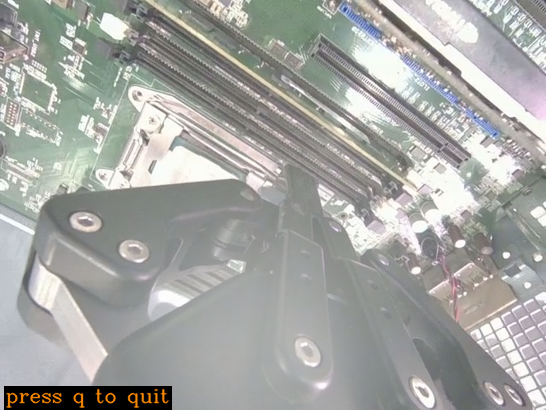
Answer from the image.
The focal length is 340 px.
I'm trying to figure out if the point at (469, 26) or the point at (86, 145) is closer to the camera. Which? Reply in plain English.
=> the point at (469, 26)
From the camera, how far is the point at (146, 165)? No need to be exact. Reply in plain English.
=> The camera is 7 in from the point at (146, 165).
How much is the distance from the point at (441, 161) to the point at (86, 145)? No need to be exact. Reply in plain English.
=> 7 in or so.
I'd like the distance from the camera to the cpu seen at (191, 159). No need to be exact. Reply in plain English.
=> About 7 in from the camera.
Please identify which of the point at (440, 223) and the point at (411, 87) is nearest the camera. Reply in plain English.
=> the point at (411, 87)
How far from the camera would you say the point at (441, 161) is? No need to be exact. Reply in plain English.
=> Its depth is about 7 in.
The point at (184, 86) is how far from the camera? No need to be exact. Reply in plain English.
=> Maybe 6 in.
